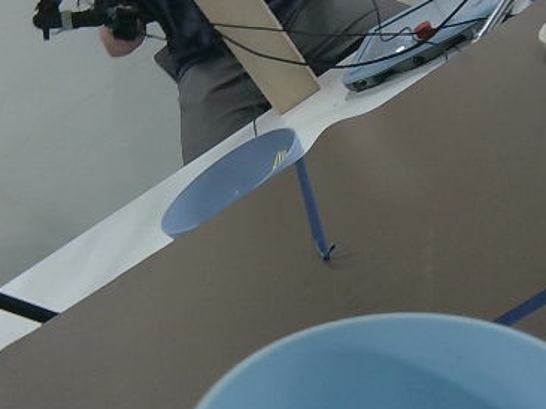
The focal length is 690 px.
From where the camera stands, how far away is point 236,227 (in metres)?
0.665

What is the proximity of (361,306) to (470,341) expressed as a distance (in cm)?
26.4

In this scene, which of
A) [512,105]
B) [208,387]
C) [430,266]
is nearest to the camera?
[430,266]

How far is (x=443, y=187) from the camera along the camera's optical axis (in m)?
0.486

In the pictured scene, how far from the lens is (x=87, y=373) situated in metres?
0.596

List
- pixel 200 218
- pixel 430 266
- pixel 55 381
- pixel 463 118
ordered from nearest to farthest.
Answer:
pixel 430 266, pixel 463 118, pixel 55 381, pixel 200 218

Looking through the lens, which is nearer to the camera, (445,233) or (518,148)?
(445,233)

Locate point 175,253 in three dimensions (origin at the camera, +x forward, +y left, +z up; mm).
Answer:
(707, 96, -49)

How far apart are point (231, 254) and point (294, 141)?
22.4 centimetres

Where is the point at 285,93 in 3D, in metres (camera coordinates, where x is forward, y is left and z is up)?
(1.302, -0.025, 0.206)

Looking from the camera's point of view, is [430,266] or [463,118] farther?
[463,118]

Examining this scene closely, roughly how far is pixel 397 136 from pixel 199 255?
0.707ft

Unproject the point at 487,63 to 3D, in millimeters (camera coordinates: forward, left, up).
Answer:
(626, -197, 130)

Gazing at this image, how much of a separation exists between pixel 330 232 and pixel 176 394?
0.165 meters

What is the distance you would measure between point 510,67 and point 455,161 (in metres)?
0.135

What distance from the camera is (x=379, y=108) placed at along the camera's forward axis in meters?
0.697

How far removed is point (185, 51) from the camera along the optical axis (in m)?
1.668

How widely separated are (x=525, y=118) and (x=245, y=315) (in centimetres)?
25.1

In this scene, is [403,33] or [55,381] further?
[403,33]

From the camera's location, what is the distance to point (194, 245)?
2.270 feet

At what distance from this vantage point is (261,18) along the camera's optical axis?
125.6 centimetres

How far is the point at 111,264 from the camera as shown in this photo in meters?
1.152

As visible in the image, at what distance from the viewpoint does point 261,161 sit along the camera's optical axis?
90.1 centimetres
